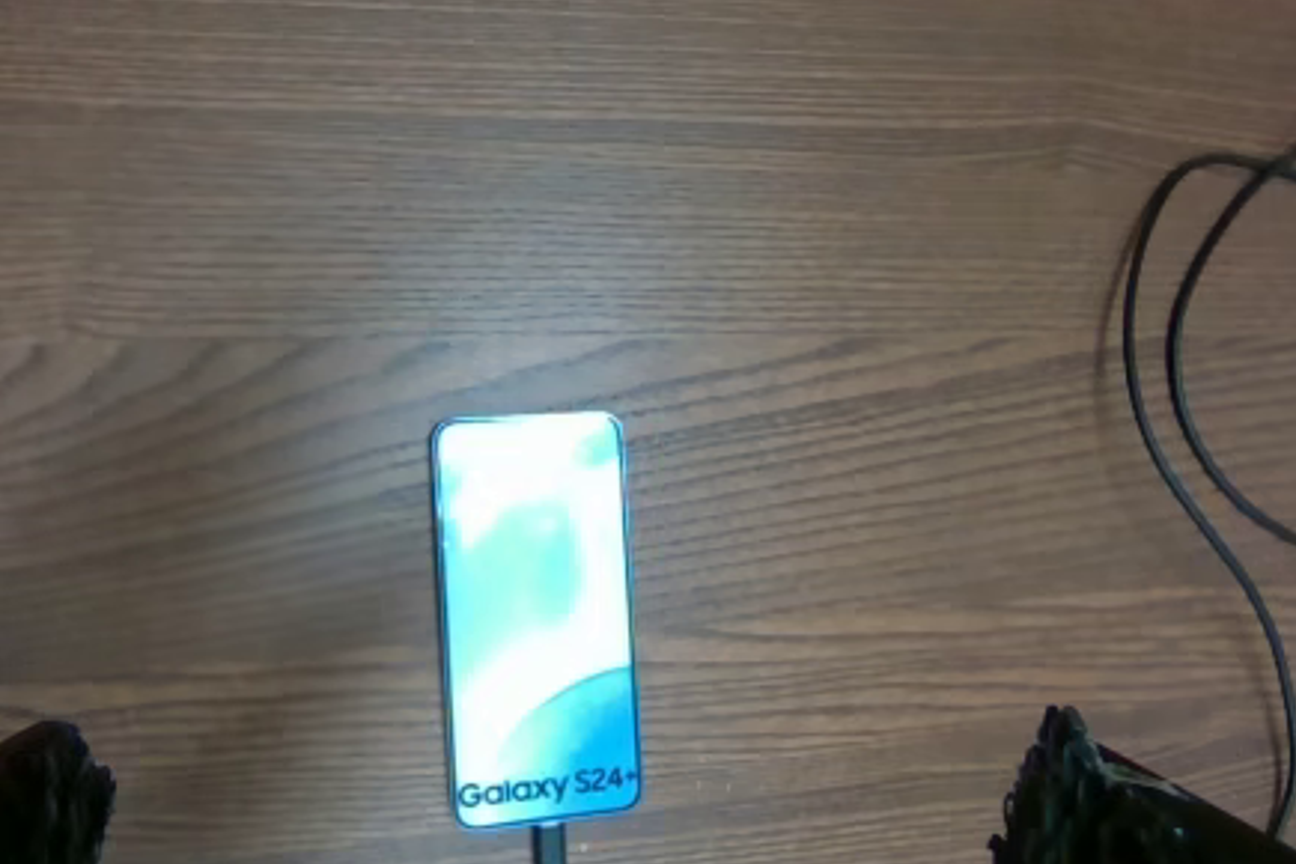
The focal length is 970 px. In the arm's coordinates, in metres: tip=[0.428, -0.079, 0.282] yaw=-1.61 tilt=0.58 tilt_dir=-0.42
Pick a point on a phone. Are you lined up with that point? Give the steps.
Phone: pixel (531, 484)
Going straight down, the gripper lands at: (388, 579)
Gap right in the image ≈ 0.054 m
Gap up in the image ≈ 0.037 m
Image right, in the arm's axes = (cos(yaw), sin(yaw)) = (cos(-1.61), sin(-1.61)) = (-0.039, -0.999)
Image up, in the arm's axes = (-sin(yaw), cos(yaw)) = (0.999, -0.039)
Move = gap right · image right + gap up · image up = 0.054 · (-0.039, -0.999) + 0.037 · (0.999, -0.039) = (0.035, -0.055) m
Target = tip + move = (0.428, -0.079) + (0.035, -0.055) = (0.463, -0.134) m
Distance to move = √(0.035² + (-0.055)²) = 0.065 m
Lined up (within 0.02 m)? 0.065 ≥ 0.02, so no
